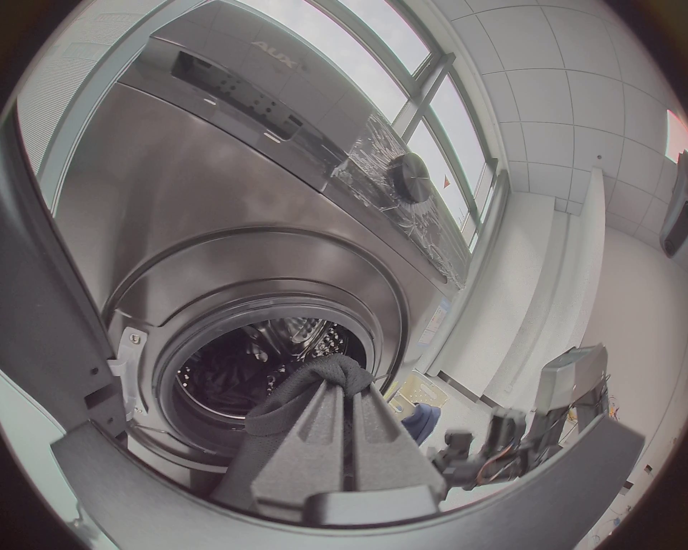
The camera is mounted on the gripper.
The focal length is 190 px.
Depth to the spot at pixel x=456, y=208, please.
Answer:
I'd say 171.8 centimetres.
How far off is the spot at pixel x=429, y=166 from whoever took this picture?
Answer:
The spot at pixel x=429, y=166 sits about 130.4 centimetres away.
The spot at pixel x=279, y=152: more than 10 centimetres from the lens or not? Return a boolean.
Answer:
True
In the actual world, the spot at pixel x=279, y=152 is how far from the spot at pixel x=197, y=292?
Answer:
About 13.3 centimetres, straight-line.
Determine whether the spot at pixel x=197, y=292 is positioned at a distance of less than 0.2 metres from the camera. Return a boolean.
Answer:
True
